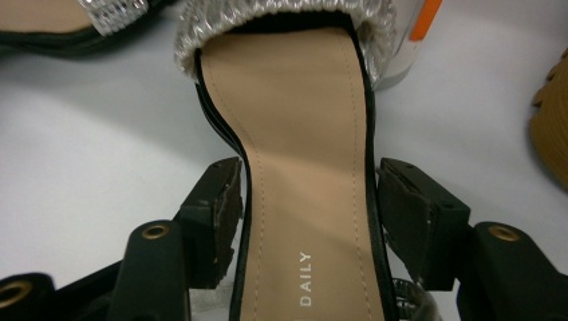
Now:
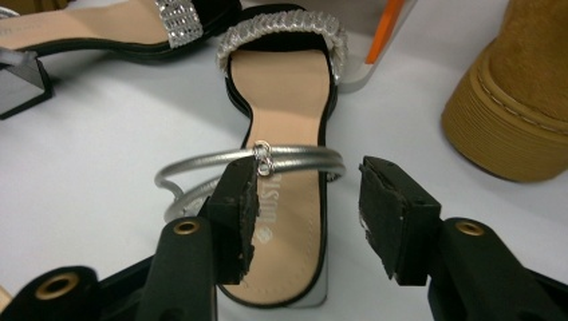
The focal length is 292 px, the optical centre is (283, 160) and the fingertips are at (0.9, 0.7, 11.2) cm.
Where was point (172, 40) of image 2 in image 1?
[99, 25]
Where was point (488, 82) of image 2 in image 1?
out of view
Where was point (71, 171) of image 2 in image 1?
out of view
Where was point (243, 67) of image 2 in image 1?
[220, 65]
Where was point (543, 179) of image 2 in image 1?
out of view
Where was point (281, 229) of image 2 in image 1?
out of view
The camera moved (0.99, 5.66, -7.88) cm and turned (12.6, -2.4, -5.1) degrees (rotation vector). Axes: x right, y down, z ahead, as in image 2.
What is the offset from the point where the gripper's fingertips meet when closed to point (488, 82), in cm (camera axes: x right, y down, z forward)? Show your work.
Same point in image 1: out of view, so can't triangulate
Estimated depth: about 17.1 cm
Right of the camera = (x - centre x) * depth / focal length = (488 - 283) * 17.1 / 292 = 12.0 cm
Down from the camera = (y - centre y) * depth / focal length = (82 - 160) * 17.1 / 292 = -4.6 cm
Offset = (right, down, depth) - fingertips = (12.0, -4.6, 17.1) - (0.9, 0.7, 11.2) = (11.1, -5.3, 5.9) cm
If I closed now, would that point be between the fingertips? no
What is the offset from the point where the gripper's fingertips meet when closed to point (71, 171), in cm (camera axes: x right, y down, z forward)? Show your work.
Same point in image 1: out of view, so can't triangulate
Estimated depth: about 21.8 cm
Right of the camera: about -16.0 cm
Down from the camera: about 0.9 cm
Offset = (right, down, depth) - fingertips = (-16.0, 0.9, 21.8) - (0.9, 0.7, 11.2) = (-16.9, 0.2, 10.6) cm
If I closed now, would that point be between the fingertips? no
